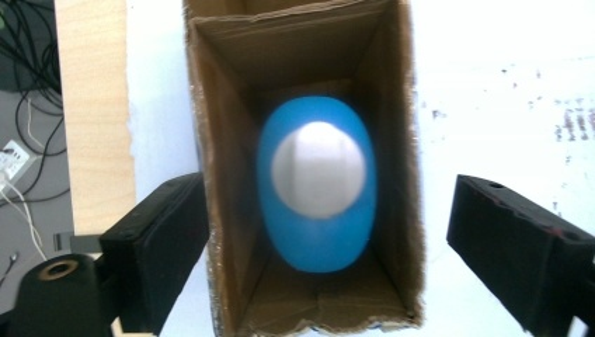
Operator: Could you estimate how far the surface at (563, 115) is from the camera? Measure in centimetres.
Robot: I'd say 25.9 centimetres.
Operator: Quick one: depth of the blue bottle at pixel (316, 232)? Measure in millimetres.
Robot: The depth is 129 millimetres.
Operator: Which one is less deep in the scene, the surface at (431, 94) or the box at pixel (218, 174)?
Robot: Closer: the box at pixel (218, 174)
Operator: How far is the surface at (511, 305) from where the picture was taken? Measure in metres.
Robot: Maybe 0.073 metres.
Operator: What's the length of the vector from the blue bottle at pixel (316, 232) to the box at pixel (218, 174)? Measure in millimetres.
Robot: About 50 millimetres apart.
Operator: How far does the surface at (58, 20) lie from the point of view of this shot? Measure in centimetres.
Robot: Roughly 31.4 centimetres.
